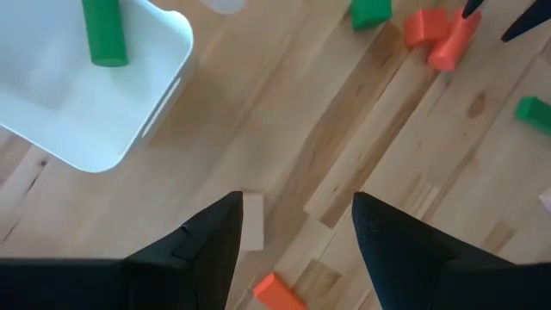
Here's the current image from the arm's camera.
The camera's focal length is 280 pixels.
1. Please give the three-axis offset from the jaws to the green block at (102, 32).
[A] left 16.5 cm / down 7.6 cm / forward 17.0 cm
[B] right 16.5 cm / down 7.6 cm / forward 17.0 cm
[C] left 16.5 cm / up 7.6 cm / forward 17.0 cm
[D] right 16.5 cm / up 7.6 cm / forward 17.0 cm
C
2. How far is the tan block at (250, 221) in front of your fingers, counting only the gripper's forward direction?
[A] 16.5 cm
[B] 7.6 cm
A
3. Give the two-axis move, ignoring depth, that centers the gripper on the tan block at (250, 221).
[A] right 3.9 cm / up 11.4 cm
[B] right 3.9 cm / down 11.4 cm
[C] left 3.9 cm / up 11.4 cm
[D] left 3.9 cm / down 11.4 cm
D
